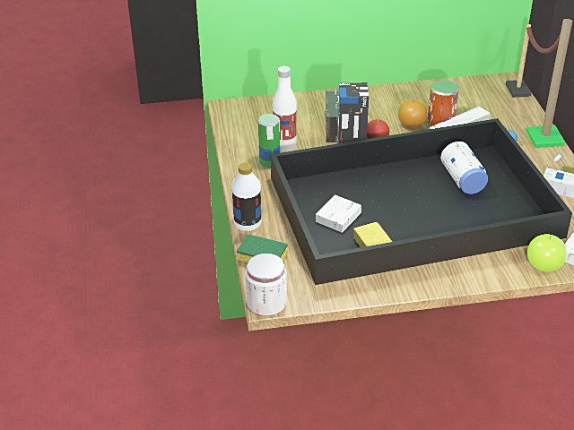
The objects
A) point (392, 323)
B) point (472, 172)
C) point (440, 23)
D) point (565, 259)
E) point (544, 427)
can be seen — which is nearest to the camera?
point (565, 259)

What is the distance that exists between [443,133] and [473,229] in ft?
1.29

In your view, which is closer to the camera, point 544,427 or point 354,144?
point 354,144

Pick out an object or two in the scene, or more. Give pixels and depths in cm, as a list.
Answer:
- bottle (247, 199): 216.9 cm

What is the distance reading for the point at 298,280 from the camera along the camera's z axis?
2.09m

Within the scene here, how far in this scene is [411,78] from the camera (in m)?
2.73

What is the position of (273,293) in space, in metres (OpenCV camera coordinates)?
(-0.027, 0.161, 1.968)

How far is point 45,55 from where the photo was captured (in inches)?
181.59

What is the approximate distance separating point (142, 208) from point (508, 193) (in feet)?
5.72

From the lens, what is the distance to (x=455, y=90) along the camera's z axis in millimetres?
2493

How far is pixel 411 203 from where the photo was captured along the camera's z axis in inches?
90.39

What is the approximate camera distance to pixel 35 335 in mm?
3163

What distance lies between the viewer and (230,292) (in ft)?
10.30

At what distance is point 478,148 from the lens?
247.3cm

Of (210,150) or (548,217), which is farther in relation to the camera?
(210,150)

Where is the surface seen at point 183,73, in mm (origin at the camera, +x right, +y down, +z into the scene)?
(-454, -623, 4196)

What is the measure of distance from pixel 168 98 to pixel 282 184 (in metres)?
2.12

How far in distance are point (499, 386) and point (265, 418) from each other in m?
0.73
